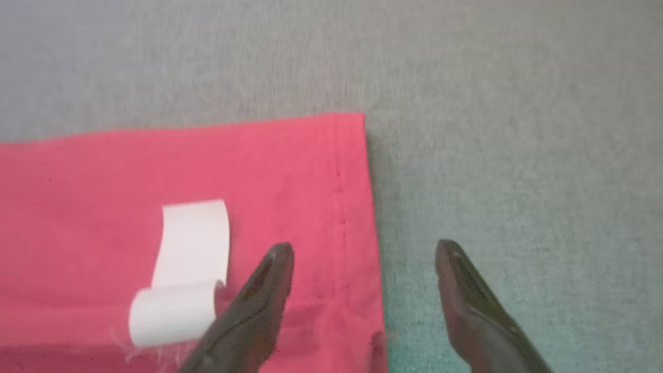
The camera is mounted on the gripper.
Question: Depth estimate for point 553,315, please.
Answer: The camera is 12.8 cm from point 553,315.

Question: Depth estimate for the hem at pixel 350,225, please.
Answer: The camera is 13.3 cm from the hem at pixel 350,225.

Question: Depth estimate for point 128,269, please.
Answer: The camera is 13.6 cm from point 128,269.

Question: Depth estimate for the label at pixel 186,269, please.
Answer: The camera is 13.0 cm from the label at pixel 186,269.

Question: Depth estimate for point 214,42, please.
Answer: The camera is 21.5 cm from point 214,42.

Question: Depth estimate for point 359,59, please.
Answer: The camera is 19.8 cm from point 359,59.

